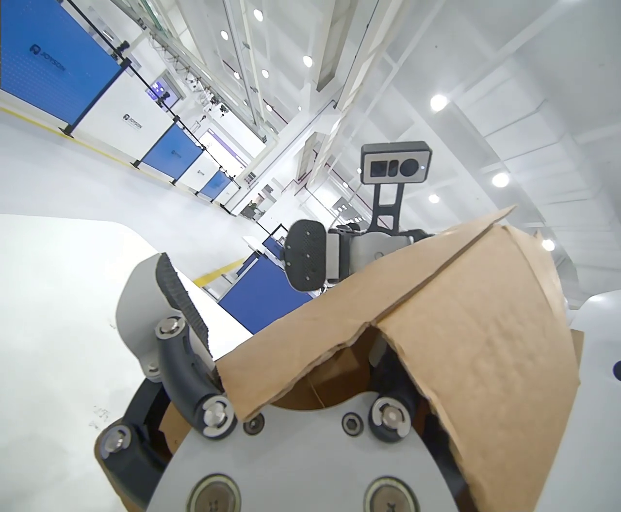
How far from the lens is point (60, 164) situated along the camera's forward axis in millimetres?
1951

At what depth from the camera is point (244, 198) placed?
6096mm

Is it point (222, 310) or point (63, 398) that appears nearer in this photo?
point (63, 398)

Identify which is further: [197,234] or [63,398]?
[197,234]

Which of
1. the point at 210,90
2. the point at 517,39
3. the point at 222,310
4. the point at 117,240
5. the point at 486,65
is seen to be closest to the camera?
the point at 117,240

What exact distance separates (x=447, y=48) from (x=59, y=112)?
4669 mm

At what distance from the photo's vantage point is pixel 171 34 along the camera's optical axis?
5.080 meters

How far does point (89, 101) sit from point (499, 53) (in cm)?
473.1

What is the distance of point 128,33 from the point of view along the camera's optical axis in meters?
3.883

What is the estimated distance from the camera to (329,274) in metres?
0.190

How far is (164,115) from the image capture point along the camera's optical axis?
348.8 centimetres

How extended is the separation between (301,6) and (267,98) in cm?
304.1

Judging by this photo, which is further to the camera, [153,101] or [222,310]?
[153,101]

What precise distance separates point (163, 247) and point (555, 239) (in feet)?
19.359

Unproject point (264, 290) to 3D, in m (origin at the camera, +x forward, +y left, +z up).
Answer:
(1.183, 0.191, -0.143)

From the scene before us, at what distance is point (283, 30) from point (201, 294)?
5.528 m

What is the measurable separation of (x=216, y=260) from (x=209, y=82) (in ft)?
16.826

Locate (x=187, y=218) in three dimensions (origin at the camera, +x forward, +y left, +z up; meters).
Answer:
(3.720, 1.869, 0.707)

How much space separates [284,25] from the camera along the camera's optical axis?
3908 millimetres

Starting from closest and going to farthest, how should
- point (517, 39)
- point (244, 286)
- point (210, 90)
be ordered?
point (244, 286) < point (517, 39) < point (210, 90)

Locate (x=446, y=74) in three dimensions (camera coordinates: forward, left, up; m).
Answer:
(3.072, -2.024, 2.646)

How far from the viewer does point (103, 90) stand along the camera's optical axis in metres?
2.436

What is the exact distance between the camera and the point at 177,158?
4.272 meters
